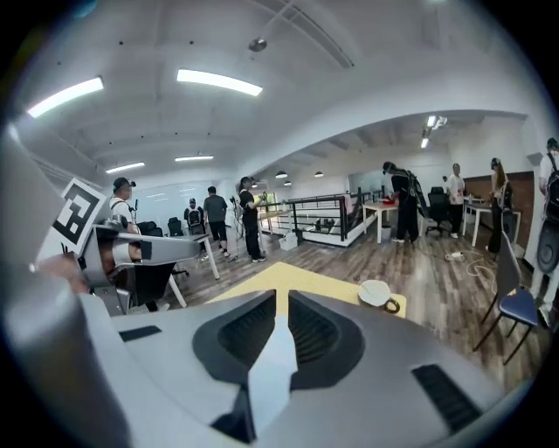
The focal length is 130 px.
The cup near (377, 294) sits 1.0 feet from the camera.
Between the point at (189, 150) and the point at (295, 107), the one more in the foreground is the point at (295, 107).
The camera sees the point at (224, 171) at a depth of 17.2 feet.
